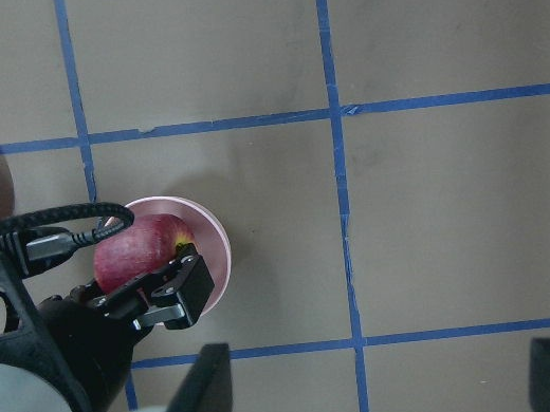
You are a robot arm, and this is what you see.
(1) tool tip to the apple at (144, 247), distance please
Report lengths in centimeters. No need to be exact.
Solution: 28 cm away.
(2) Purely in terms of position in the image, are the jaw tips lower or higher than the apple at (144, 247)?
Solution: The jaw tips are lower in the image.
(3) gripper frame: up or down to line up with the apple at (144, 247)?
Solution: It's down.
